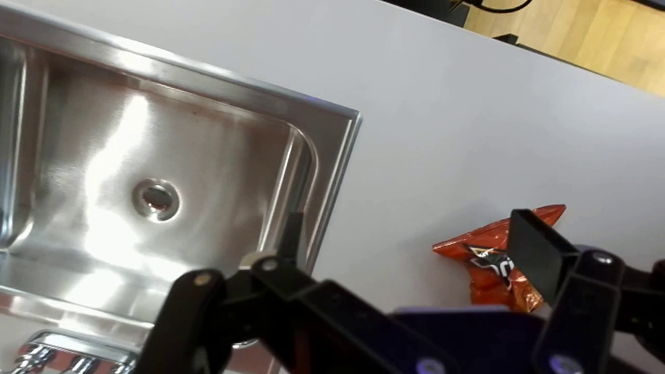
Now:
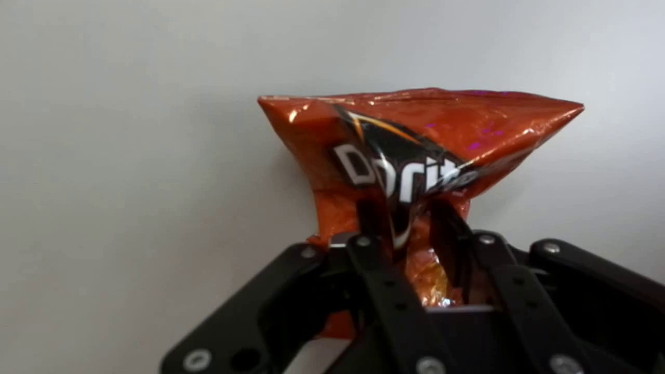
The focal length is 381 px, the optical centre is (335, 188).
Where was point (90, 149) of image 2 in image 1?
[362, 275]
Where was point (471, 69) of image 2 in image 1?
[517, 188]
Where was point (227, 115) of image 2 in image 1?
[411, 245]
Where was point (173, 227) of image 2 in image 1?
[401, 295]
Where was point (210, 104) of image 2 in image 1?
[403, 243]
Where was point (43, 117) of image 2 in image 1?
[343, 269]
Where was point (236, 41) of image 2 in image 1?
[406, 216]
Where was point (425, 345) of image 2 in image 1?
on the gripper
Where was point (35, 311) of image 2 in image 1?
hidden
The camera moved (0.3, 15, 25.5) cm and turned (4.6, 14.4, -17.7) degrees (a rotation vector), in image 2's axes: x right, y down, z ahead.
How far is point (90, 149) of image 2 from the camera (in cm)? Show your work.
Match in image 1: (362, 275)
Lens distortion: small
Corrected for the turn = (362, 275) rotated by (-4.6, -14.4, 17.7) degrees = (232, 299)
Shift in y = 299 - 149 = 150 px
Pixels from centre = 299 - 188 = 111 px
Depth = (focal length × move down - pixels from centre × move ahead) / shift = (381 × 15 - 111 × 25.5) / 150 = (5715 - 2830.5) / 150 = 2884.5 / 150 = 19.2 cm
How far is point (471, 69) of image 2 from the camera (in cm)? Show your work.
Match in image 1: (517, 188)
Lens distortion: small
Corrected for the turn = (517, 188) rotated by (-4.6, -14.4, 17.7) degrees = (400, 255)
Shift in y = 255 - 69 = 186 px
Pixels from centre = 255 - 188 = 67 px
Depth = (focal length × move down - pixels from centre × move ahead) / shift = (381 × 15 - 67 × 25.5) / 186 = (5715 - 1708.5) / 186 = 4006.5 / 186 = 21.5 cm
